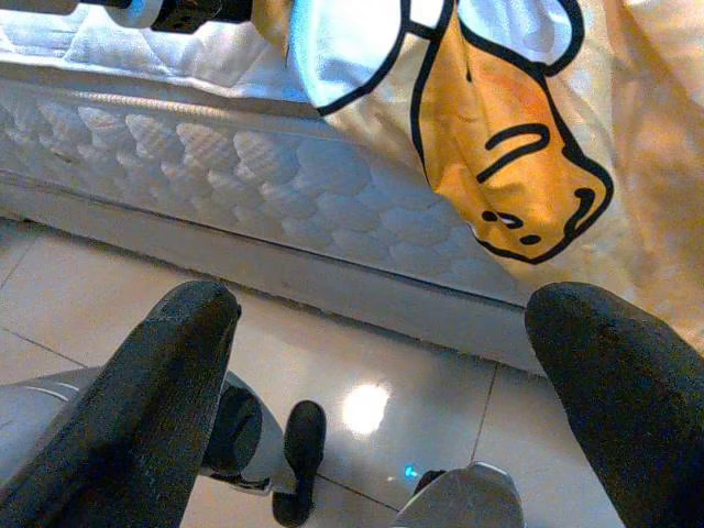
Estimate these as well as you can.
I need to know which of pixel (558, 389) and pixel (645, 392) is farther from the camera. Tell me briefly. -> Pixel (558, 389) is further away.
what is distance of pixel (483, 292) to the camera
Tell me briefly. -> Approximately 48.4 cm.
How far is pixel (158, 444) located from pixel (558, 389)? Tell me briefly. -> It's about 7.6 cm.
